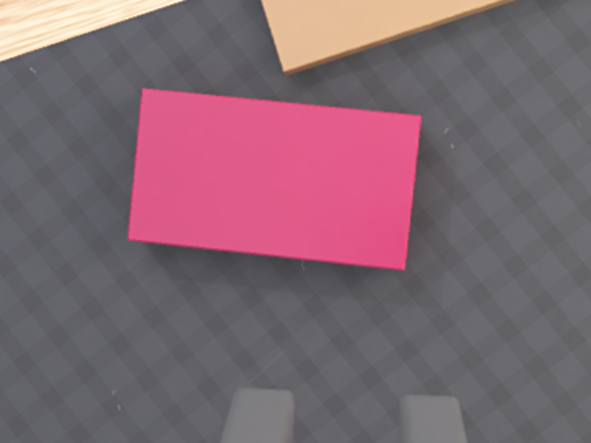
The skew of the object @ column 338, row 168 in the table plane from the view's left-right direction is 6°.
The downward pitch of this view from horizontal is 82°.
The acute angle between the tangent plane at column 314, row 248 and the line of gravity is 90°.
